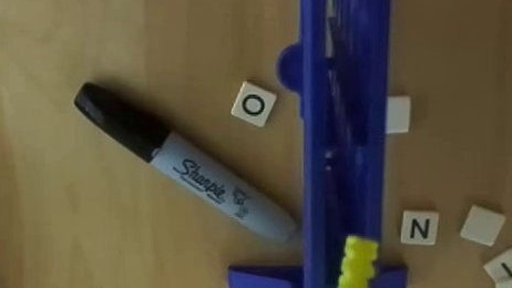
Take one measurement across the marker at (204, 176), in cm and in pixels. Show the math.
Physical size ≈ 13.6 cm
Endpoints: (80, 89), (291, 237)
Size in the image = √((291 − 80)² + (237 − 89)²) = 258 px
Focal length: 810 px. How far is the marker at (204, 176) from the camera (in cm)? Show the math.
Distance = focal length × physical size / size in the image = 810 × 13.6 / 258 = 42.7 cm
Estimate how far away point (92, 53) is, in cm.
41.9
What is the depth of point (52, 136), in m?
0.439
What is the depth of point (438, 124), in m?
0.418
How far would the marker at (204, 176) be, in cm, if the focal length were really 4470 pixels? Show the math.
Distance = focal length × physical size / size in the image = 4470 × 13.6 / 258 = 235.6 cm
